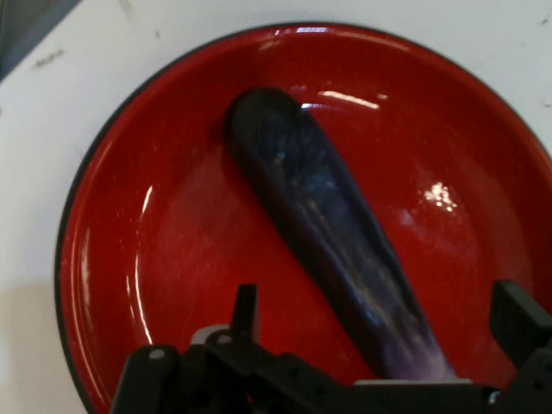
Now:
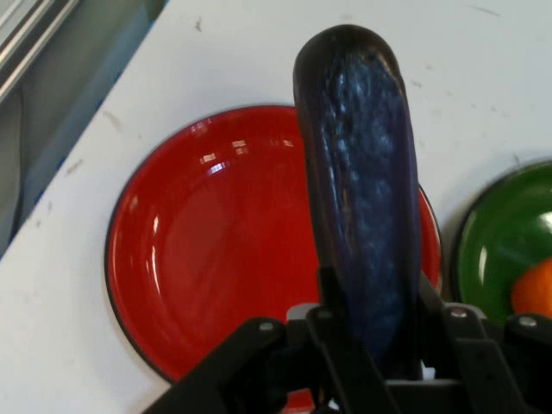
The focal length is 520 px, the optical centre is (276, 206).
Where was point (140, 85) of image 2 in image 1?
out of view
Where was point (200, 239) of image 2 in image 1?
[220, 219]
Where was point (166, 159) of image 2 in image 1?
[192, 81]
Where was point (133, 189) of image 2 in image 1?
[130, 119]
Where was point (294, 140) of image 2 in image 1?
[395, 94]
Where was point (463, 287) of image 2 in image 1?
out of view
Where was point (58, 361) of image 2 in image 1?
out of view
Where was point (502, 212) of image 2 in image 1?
out of view
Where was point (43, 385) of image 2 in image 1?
out of view
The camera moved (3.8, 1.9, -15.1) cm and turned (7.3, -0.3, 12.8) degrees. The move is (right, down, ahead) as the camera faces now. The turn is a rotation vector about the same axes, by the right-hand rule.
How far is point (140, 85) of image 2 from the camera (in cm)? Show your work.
Same point in image 1: out of view, so can't triangulate
Estimated depth ≈ 46.4 cm
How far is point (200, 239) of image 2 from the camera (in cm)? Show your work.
Same point in image 1: (220, 219)
Lens distortion: small
Corrected for the turn = (220, 219) rotated by (-7.3, 0.3, -12.8) degrees = (234, 297)
Disparity in y = 297 - 239 = 58 px
Pixels from centre = 297 - 206 = 91 px
Depth = (focal length * move down - pixels from centre * move ahead) / disparity = (520 * 1.9 - 91 * (-15.1)) / 58 = (988 - (-1374.1)) / 58 = 2362.1 / 58 = 40.7 cm
